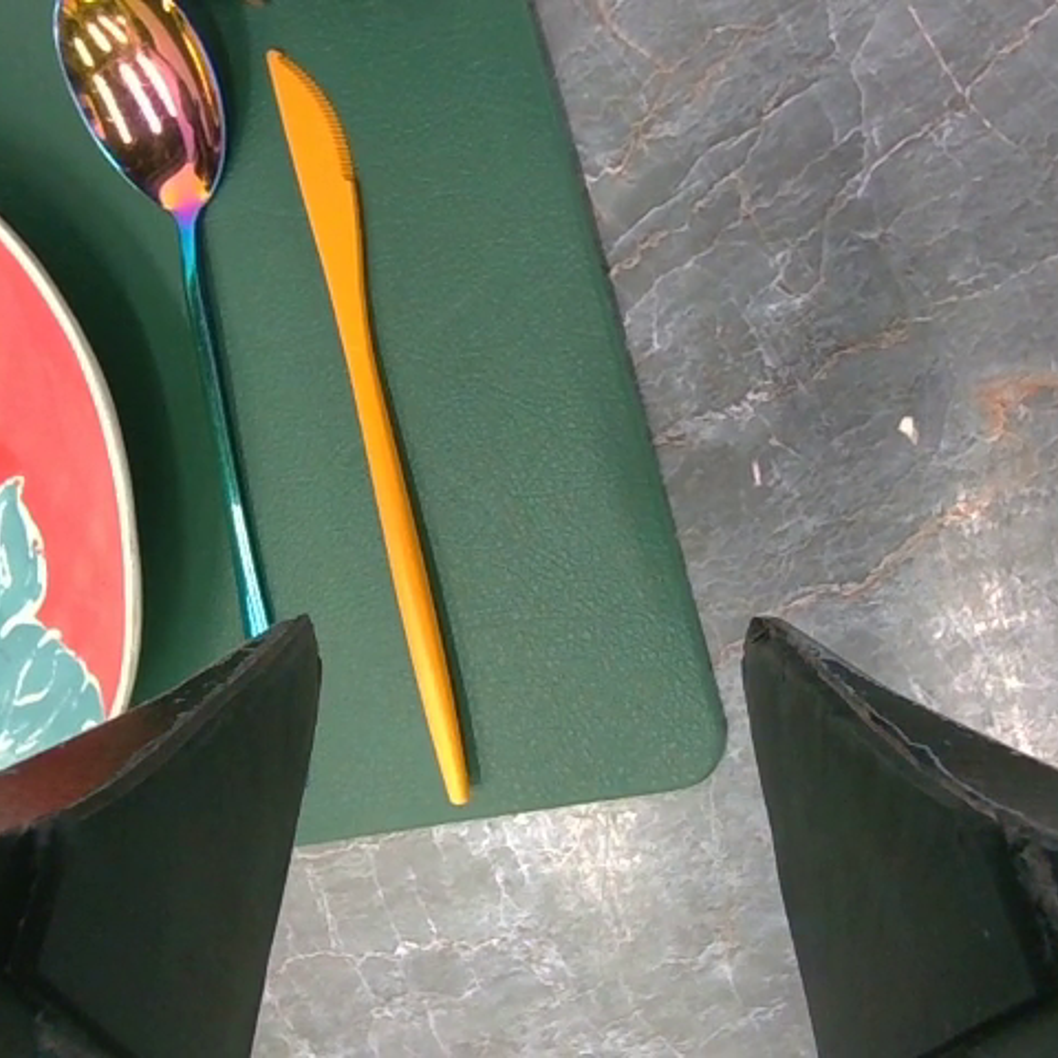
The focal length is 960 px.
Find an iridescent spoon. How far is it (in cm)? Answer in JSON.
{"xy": [137, 71], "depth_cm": 21.9}
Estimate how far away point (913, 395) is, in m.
0.202
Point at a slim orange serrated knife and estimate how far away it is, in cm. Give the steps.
Position in the image: (314, 131)
Edge pixels: (299, 69), (469, 776)
Span in pixels = sqrt((469 - 299)**2 + (776 - 69)**2) = 727 px
Real span ~ 18.0 cm
Distance = focal length * real span / span in pixels = 960 * 18.0 / 727 = 23.8 cm
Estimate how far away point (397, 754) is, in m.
0.253
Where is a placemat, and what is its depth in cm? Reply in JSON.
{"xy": [534, 474], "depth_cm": 22.9}
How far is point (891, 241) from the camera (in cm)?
19.9
